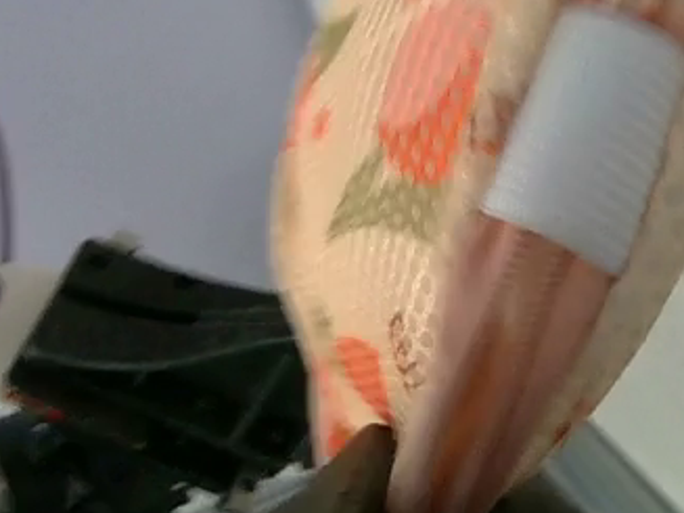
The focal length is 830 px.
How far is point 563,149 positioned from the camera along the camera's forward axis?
9.8 centimetres

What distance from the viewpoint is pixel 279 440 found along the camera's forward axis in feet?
1.02

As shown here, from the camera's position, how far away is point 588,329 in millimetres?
102

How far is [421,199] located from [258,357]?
18.7 centimetres

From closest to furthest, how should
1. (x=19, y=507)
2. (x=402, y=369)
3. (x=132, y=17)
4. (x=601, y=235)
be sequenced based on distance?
(x=601, y=235) < (x=402, y=369) < (x=19, y=507) < (x=132, y=17)

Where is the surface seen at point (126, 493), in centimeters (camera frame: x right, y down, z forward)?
(-8.9, 9.9, 36.2)

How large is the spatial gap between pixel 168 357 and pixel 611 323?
0.725ft

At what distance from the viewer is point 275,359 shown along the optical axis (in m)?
0.30

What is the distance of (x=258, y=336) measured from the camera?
0.30 m

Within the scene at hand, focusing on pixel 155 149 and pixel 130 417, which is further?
pixel 155 149

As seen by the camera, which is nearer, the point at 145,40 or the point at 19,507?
the point at 19,507

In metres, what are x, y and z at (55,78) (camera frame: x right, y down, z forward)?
(-0.247, -0.155, 0.796)

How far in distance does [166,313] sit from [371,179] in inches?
7.55

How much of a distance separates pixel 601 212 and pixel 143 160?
0.77m

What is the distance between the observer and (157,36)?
0.81 meters

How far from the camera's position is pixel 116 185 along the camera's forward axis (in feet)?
2.75

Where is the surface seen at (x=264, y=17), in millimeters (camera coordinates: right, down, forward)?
(-68, -222, 821)

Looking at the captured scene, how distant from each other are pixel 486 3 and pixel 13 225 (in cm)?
77.6

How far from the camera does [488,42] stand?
0.361 ft

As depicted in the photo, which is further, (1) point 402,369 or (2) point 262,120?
(2) point 262,120

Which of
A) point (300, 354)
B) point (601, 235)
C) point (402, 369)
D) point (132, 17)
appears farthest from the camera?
point (132, 17)

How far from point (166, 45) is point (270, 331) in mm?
570

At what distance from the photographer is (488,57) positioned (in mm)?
108
